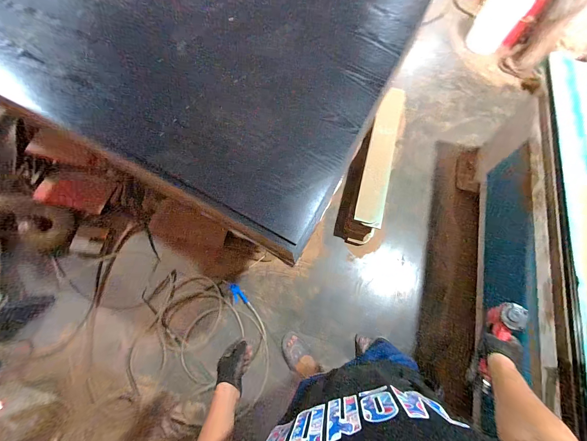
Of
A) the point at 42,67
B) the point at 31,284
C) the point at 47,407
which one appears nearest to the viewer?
the point at 42,67

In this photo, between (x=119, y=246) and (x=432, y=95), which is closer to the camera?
(x=119, y=246)

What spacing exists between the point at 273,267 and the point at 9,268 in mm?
1530

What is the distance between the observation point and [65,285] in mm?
1561

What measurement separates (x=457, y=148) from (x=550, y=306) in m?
1.207

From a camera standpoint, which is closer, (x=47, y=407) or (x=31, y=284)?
(x=47, y=407)

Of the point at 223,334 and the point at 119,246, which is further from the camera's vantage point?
the point at 119,246

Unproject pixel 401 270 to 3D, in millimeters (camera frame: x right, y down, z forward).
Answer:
(670, 313, 1618)

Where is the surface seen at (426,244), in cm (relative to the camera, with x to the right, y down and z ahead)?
(83.5, 14.8, 162.7)

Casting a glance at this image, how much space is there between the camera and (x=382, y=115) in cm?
178.8

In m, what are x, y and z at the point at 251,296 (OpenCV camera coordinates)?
(-0.255, 0.457, 1.569)

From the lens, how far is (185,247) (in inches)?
64.19

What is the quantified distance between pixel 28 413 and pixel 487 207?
2.500 metres

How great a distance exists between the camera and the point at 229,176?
1.043 m

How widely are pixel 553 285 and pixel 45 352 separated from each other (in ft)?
8.127

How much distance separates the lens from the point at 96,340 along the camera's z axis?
149.0cm

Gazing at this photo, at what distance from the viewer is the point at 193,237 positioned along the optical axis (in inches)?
64.63

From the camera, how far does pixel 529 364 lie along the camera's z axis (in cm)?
97.4

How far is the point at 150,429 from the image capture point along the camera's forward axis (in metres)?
1.275

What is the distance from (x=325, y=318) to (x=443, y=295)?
701 millimetres

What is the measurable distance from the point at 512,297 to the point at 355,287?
0.745m

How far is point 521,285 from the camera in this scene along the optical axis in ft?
3.642

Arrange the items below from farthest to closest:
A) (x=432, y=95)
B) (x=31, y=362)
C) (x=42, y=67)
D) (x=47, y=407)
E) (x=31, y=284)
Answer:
(x=432, y=95) → (x=31, y=284) → (x=31, y=362) → (x=47, y=407) → (x=42, y=67)
